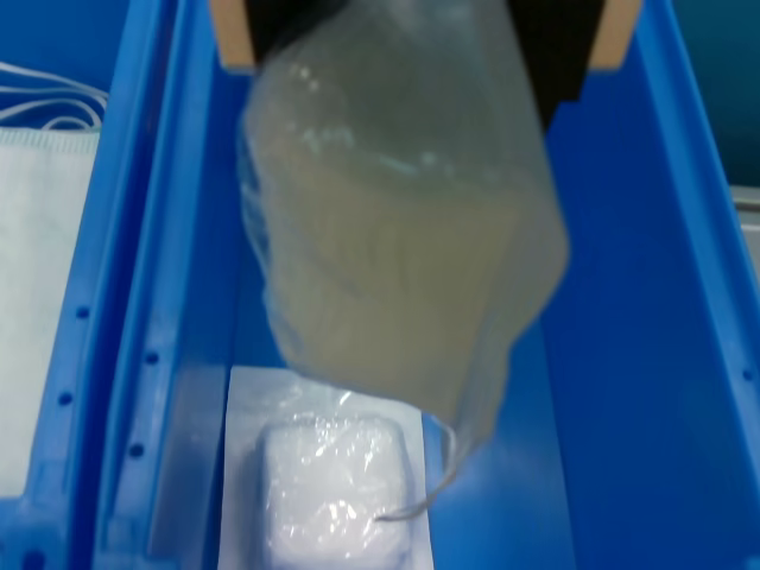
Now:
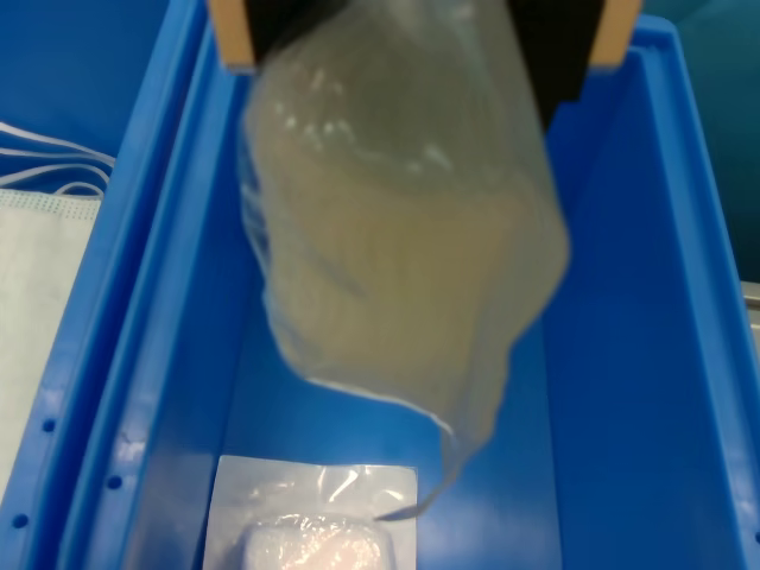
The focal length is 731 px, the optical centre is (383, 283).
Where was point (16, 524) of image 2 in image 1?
[61, 401]
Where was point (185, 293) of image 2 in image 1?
[199, 190]
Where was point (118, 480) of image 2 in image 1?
[155, 356]
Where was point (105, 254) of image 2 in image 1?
[118, 155]
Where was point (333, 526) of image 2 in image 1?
[346, 421]
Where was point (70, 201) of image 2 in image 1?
[58, 135]
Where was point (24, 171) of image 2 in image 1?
[11, 107]
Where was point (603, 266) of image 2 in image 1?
[589, 164]
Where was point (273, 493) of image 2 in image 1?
[285, 399]
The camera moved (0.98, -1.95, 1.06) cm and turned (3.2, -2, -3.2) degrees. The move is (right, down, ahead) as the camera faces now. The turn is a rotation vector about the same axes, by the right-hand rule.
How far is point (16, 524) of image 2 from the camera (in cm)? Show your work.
Match in image 1: (61, 401)
Lens distortion: small
With the camera's turn undone = (61, 401) rotated by (-3.2, 2, 3.2) degrees = (81, 424)
Shift in y = 424 − 524 = -100 px
Pixels from centre = 424 − 283 = 141 px
Depth = (focal length × move down − pixels from centre × move ahead) / shift = (731 × (-1.95) − 141 × 1.06) / (-100) = (-1425.45 − 149.46) / (-100) = -1574.91 / (-100) = 15.7 cm
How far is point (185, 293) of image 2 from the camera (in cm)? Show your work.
Match in image 1: (199, 190)
Lens distortion: small
With the camera's turn undone = (199, 190) rotated by (-3.2, 2, 3.2) degrees = (231, 223)
Shift in y = 223 − 293 = -70 px
Pixels from centre = 223 − 283 = -60 px
Depth = (focal length × move down − pixels from centre × move ahead) / shift = (731 × (-1.95) − (-60) × 1.06) / (-70) = (-1425.45 − (-63.6)) / (-70) = -1361.85 / (-70) = 19.5 cm
